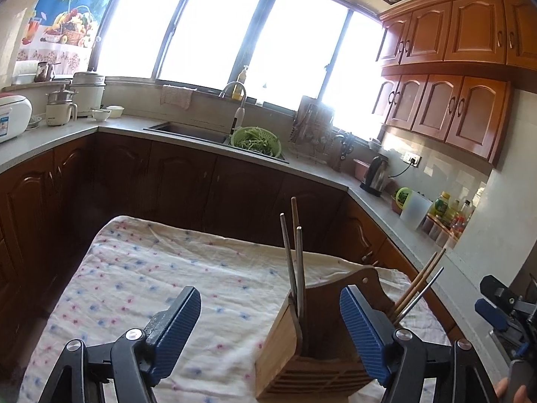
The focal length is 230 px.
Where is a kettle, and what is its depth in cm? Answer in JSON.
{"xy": [376, 173], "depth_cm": 123.7}
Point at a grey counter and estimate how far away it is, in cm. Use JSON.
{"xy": [190, 139], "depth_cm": 103.6}
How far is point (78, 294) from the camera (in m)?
0.250
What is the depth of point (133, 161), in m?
1.028
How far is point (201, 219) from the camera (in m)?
1.246
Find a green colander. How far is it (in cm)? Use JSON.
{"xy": [257, 141], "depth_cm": 130.5}
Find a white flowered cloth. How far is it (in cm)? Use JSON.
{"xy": [159, 281], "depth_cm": 34.2}
